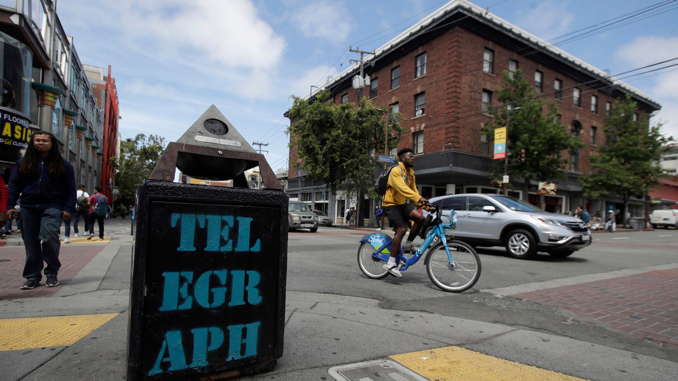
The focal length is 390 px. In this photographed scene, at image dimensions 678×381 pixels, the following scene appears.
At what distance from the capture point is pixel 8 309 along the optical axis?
354cm

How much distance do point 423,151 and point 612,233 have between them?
13.8 metres

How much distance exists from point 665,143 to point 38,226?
3769cm

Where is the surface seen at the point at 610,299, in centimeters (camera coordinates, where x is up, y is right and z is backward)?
(-133, 330, -470)

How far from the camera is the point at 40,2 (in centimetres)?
1688

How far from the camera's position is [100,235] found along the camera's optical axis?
11591 millimetres

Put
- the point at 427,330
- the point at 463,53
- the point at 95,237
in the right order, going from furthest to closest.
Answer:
the point at 463,53, the point at 95,237, the point at 427,330

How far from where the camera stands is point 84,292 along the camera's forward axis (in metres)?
4.35

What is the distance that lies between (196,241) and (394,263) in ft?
12.0

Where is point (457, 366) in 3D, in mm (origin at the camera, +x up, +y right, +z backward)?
(-1134, 760, -2482)

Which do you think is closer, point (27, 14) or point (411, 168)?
point (411, 168)

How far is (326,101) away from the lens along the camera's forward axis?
31008 millimetres

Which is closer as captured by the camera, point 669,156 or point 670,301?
point 670,301

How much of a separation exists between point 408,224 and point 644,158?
32.3 m

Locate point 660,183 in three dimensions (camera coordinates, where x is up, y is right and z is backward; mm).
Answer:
(567, 24631, -29774)

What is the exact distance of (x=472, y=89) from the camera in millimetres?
24941

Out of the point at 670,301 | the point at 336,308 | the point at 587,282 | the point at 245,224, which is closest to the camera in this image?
the point at 245,224

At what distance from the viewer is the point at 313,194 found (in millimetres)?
42426

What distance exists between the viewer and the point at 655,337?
3290 mm

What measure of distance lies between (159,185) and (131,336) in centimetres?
74

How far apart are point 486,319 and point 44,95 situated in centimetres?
2116

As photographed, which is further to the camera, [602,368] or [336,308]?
[336,308]

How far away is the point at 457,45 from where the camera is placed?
78.9ft
